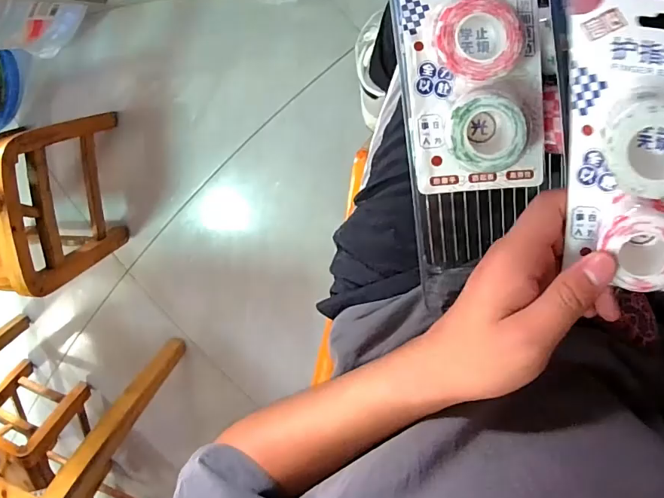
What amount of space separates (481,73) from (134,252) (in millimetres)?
1032

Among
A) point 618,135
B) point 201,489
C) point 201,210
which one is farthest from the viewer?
point 201,210

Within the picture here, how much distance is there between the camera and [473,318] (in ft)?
0.761

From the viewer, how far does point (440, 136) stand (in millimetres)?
282

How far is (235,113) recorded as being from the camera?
0.948 m

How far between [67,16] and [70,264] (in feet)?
1.738

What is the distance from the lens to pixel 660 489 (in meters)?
0.188

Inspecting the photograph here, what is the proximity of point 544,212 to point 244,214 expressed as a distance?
830mm

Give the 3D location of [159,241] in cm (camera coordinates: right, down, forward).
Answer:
(-42.1, -2.4, 106.9)

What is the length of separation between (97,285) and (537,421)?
1.173 meters

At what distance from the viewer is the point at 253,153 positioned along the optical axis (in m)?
0.957

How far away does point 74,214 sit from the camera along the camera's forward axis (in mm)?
1051

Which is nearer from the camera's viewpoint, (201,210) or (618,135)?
(618,135)

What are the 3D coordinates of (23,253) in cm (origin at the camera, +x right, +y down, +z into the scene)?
(-57.6, -0.3, 71.6)

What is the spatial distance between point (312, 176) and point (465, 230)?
0.616 metres

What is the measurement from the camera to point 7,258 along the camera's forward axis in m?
0.700

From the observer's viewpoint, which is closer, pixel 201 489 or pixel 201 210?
pixel 201 489

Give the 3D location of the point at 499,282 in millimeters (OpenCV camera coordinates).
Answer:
(84, 17, 222)

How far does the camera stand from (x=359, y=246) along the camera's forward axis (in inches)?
16.34

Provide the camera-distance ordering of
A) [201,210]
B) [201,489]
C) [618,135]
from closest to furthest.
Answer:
[618,135] < [201,489] < [201,210]

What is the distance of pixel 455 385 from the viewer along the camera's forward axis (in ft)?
0.787

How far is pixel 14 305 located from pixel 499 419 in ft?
4.979
